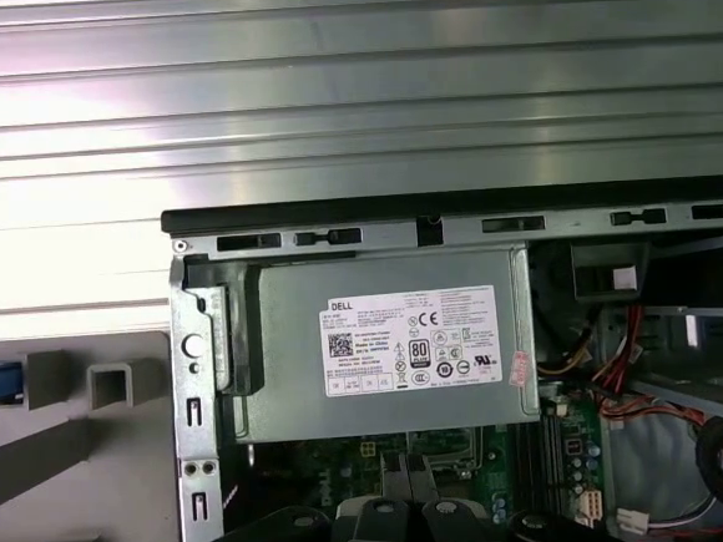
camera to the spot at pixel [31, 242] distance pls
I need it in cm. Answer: roughly 37.7 cm
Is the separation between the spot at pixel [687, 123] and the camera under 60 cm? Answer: yes
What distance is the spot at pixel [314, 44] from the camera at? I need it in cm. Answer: roughly 38.9 cm
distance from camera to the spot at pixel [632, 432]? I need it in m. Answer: roughly 0.365 m
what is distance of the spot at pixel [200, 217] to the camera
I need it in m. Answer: roughly 0.208 m
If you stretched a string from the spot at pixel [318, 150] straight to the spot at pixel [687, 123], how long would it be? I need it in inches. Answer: roughly 11.4 in
